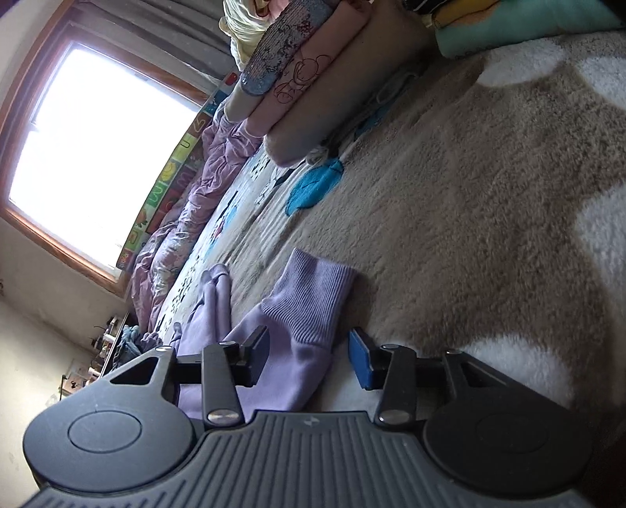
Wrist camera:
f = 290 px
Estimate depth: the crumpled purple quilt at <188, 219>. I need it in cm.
143.4 cm
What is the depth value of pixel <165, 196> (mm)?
1668 mm
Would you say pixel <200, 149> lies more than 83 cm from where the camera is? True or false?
True
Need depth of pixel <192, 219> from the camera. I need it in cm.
142.2 cm
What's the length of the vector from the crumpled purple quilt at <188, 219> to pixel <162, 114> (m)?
0.809 m
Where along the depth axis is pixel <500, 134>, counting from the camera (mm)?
112 mm
